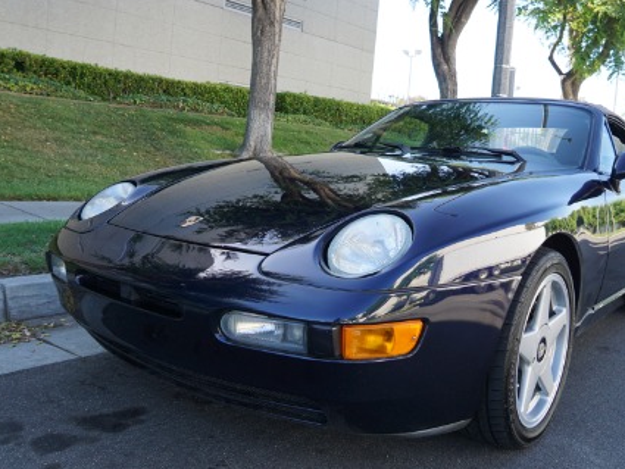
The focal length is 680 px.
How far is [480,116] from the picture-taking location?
3.62m

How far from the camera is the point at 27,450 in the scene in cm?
236

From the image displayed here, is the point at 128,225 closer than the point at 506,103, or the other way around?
the point at 128,225

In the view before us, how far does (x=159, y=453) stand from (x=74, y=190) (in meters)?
5.93

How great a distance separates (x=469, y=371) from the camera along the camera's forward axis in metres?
2.10

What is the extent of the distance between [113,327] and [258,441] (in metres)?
0.66

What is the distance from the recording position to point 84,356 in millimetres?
3301

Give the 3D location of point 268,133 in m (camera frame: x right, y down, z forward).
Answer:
(-0.72, -1.67, 11.32)

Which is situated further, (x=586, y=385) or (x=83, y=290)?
(x=586, y=385)

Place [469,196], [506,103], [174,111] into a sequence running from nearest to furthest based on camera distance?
1. [469,196]
2. [506,103]
3. [174,111]

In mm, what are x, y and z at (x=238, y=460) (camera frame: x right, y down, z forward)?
(-250, 774, 2331)

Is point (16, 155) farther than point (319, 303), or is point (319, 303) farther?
point (16, 155)

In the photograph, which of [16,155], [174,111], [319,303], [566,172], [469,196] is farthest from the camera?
[174,111]

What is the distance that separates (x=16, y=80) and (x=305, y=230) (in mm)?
12193

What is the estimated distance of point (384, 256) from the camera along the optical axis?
6.67 feet

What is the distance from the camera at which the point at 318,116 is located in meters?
20.0

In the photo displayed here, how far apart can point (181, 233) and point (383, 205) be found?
0.70 m

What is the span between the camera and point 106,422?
2.59m

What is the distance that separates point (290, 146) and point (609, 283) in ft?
36.7

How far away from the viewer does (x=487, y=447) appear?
2.48m

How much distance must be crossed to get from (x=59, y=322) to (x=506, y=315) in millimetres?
2575

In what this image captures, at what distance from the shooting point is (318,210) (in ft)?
7.83

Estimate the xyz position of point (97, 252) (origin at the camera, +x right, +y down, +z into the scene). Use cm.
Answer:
(-77, 6, 250)
